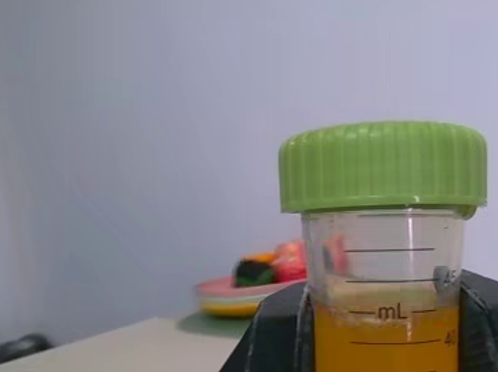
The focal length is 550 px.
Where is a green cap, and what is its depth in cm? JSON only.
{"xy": [369, 164], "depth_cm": 7.4}
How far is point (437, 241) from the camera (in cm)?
7.9
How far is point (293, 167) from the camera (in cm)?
8.1
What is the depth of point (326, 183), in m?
0.077
